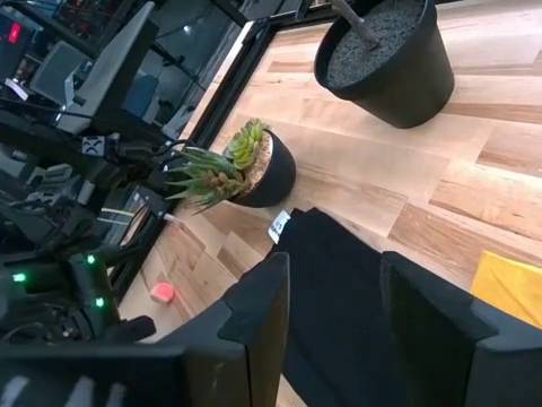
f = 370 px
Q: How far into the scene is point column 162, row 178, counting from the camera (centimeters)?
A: Around 71.1 cm
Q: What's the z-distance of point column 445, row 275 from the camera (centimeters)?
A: Around 27.8 cm
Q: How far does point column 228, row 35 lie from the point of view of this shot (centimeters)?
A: Around 351.4 cm
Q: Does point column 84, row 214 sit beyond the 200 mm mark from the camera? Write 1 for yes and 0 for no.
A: 1
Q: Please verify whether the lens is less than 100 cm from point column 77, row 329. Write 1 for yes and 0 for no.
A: 1
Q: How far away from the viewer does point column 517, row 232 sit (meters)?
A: Around 0.251 m
